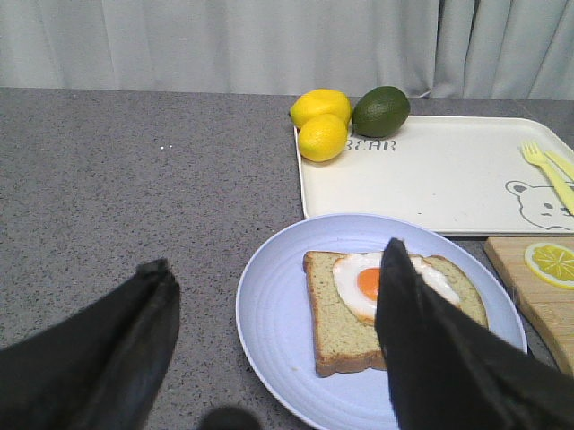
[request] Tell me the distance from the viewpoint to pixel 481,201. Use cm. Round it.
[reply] Approximately 52 cm.
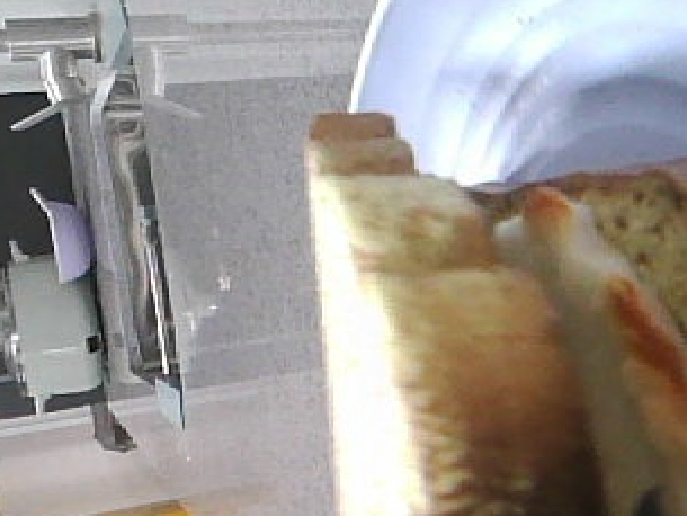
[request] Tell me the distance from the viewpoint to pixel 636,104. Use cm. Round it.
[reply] Approximately 19 cm.
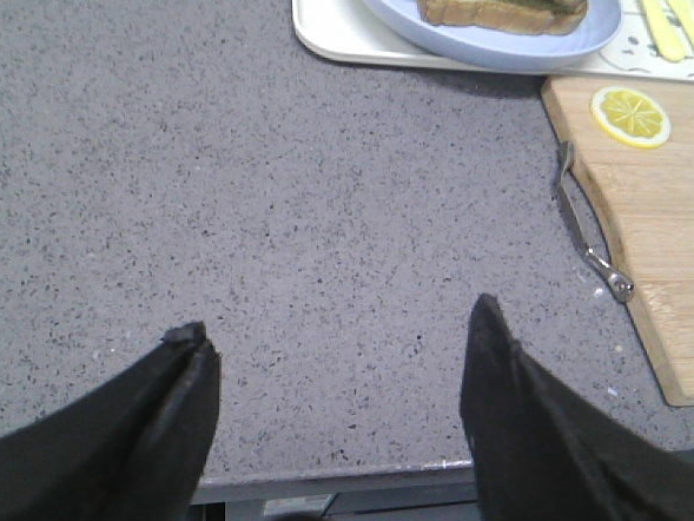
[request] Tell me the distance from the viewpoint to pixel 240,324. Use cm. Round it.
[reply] Approximately 29 cm.
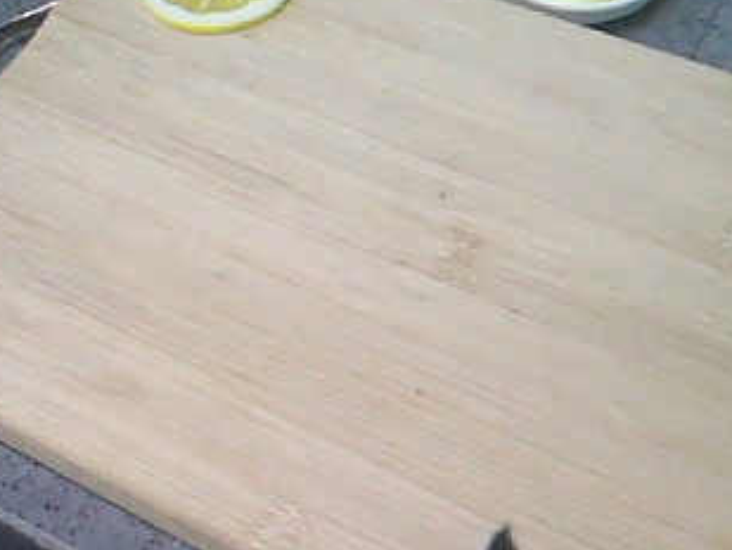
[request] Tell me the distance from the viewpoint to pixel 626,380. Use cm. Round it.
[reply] Approximately 35 cm.
